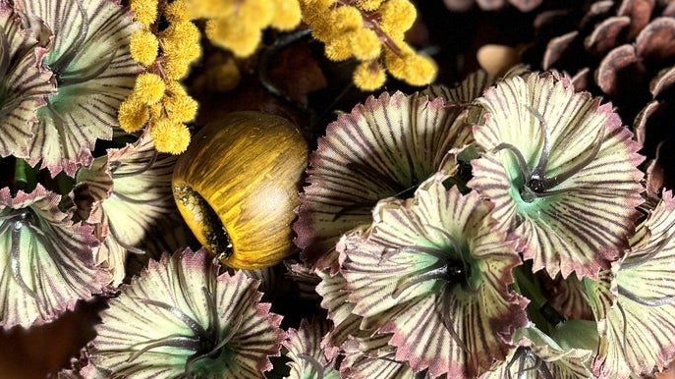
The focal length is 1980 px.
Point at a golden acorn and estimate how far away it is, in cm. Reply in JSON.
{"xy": [242, 188], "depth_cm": 36.8}
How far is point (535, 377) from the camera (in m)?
0.363
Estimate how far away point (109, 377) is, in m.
0.364
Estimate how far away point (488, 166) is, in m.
0.353
